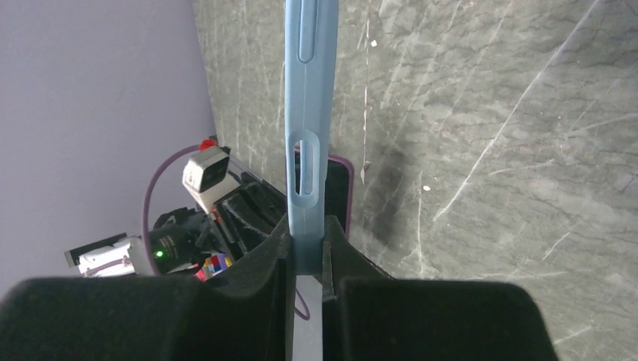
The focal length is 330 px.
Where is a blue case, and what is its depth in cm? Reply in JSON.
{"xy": [311, 14], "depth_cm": 8.0}
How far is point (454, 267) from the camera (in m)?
0.305
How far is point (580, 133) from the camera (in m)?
0.194
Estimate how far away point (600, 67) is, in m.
0.177
